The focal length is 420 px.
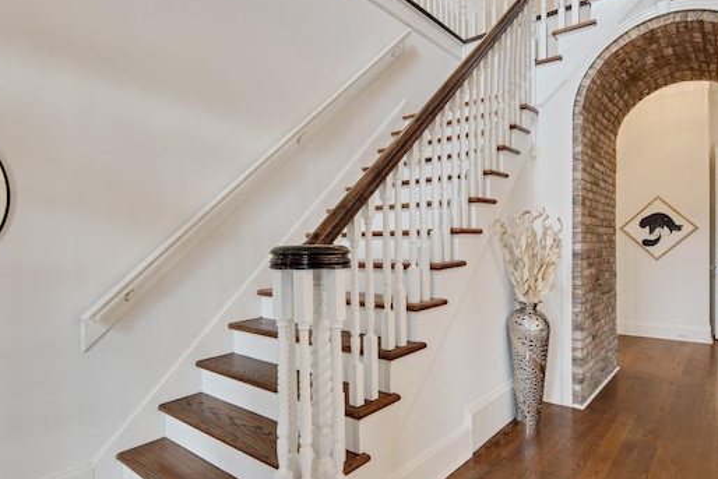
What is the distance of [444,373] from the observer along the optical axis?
6.97ft

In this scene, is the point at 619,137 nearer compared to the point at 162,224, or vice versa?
the point at 162,224

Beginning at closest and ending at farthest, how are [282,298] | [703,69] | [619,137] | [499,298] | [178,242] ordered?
1. [282,298]
2. [178,242]
3. [499,298]
4. [703,69]
5. [619,137]

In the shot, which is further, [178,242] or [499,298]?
[499,298]

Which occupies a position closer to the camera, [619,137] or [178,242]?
[178,242]

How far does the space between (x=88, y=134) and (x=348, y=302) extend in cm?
146

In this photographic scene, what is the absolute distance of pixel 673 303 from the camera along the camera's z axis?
16.5 feet

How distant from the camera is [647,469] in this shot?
2.14m

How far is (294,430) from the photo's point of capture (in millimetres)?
1371

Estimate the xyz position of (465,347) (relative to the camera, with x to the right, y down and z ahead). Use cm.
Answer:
(58, 59, 231)

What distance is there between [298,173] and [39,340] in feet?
5.41

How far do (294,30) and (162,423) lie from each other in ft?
8.04

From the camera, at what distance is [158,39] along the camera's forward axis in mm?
2152

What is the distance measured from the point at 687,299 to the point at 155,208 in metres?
5.68

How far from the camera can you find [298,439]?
1.43 meters

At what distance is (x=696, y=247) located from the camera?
4.94 metres

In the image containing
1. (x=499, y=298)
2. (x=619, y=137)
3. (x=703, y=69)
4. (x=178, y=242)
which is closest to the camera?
(x=178, y=242)

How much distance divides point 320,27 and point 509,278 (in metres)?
2.14

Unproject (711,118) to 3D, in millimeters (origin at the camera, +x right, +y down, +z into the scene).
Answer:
(4281, -1473, 5181)

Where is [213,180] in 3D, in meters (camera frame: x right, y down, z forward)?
(-0.81, -0.33, 2.36)

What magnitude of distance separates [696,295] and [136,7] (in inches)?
236

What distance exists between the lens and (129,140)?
2.06m

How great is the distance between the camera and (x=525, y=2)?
3.11m
